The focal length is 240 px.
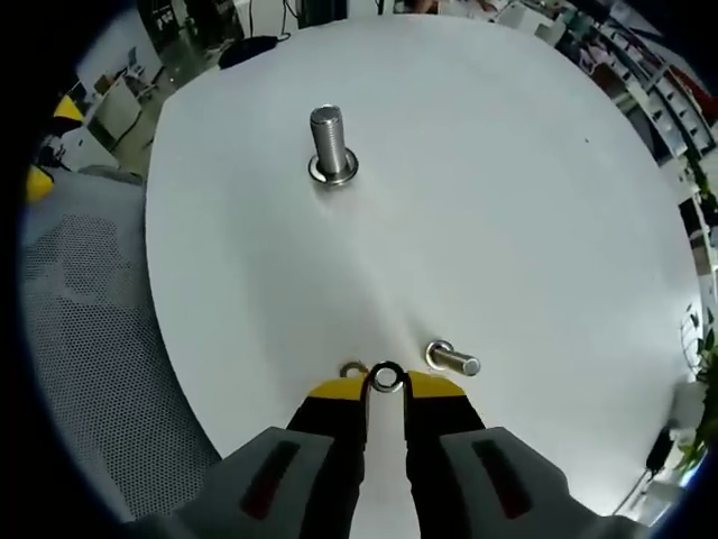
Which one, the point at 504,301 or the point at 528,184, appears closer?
the point at 504,301

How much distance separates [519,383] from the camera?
0.145m

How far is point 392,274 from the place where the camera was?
0.162m

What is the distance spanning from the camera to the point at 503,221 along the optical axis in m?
0.175

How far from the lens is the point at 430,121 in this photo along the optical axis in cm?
19.8

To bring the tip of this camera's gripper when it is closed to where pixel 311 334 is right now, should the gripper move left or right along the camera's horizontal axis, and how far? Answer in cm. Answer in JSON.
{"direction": "left", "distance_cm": 5.4}

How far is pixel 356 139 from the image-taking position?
189 millimetres

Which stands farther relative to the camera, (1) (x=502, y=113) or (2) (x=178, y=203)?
(1) (x=502, y=113)

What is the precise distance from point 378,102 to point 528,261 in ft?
0.692

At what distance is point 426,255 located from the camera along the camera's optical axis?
166 mm

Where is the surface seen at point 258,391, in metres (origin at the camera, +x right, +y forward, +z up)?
(-0.084, 0.139, -0.088)

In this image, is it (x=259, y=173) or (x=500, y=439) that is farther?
(x=259, y=173)

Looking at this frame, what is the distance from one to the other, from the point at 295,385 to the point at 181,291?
0.128 meters

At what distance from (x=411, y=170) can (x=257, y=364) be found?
19.1 cm

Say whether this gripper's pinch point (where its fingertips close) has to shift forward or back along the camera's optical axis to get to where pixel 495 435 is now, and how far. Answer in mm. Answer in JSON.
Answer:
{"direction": "back", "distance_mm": 77}

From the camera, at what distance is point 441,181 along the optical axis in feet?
0.594

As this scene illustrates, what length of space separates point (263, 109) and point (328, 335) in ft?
0.814

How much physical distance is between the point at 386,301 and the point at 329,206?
82 millimetres

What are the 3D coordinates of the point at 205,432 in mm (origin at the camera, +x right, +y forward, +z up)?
(-144, 125, -139)

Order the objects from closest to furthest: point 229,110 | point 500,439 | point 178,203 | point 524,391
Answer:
1. point 500,439
2. point 524,391
3. point 178,203
4. point 229,110

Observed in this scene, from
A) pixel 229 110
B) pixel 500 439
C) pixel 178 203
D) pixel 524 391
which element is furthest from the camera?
pixel 229 110

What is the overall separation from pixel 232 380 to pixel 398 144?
23.6 centimetres

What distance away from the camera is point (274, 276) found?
0.520ft

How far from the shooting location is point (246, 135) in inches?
7.49

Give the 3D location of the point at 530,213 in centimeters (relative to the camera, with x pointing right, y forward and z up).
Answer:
(14.1, 17.9, 5.1)

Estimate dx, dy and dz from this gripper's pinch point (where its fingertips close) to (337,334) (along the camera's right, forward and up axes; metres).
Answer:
(-0.036, 0.024, 0.013)

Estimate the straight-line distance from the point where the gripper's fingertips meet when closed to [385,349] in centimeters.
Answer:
2.3
